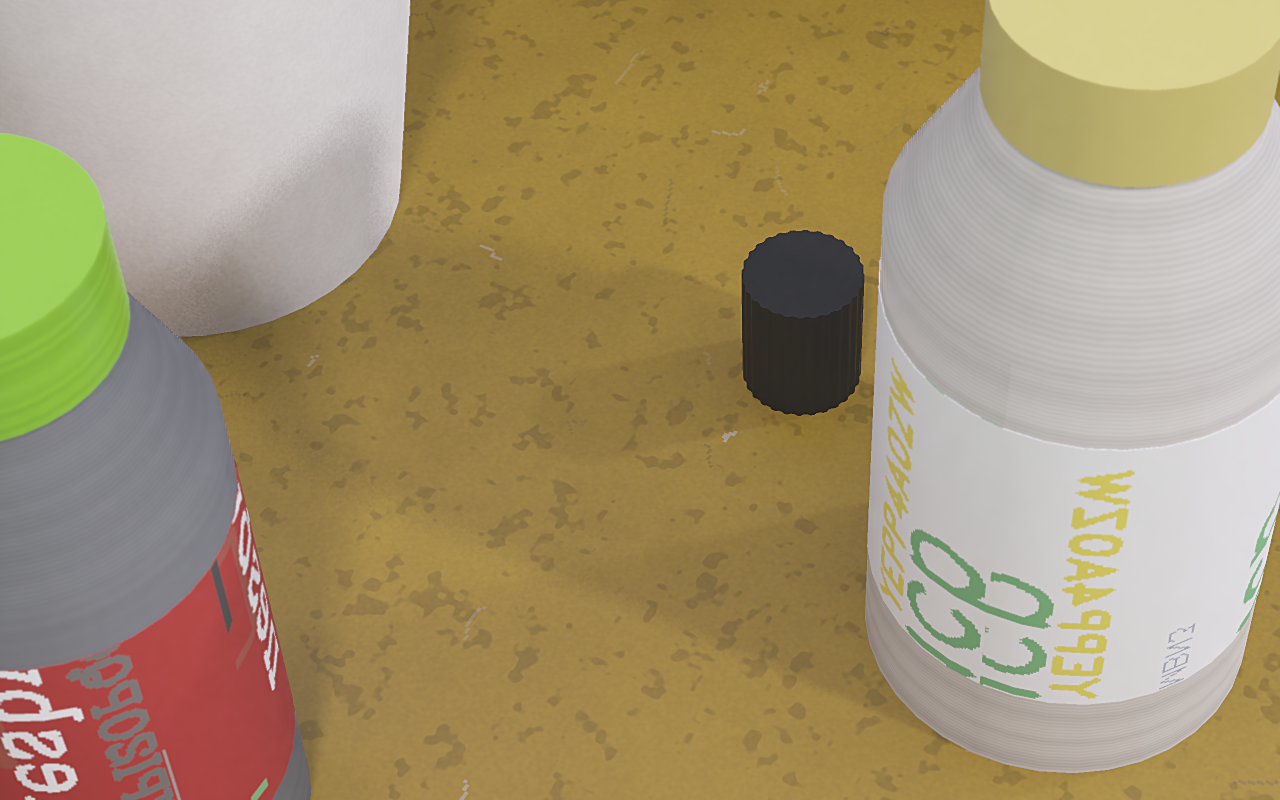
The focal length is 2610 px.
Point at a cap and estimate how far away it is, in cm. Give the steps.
Position in the image: (802, 322)
Edges: (803, 230), (803, 414)
Size in pixels = 414 - 230 = 184 px
True size: about 2.5 cm
Depth = focal length * true size / size in pixels = 2610 * 2.5 / 184 = 35.5 cm
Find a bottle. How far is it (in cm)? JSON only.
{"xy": [1080, 381], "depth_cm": 26.8}
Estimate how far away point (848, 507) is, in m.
0.351
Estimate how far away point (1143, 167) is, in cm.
25.8
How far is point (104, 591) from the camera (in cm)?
26.1
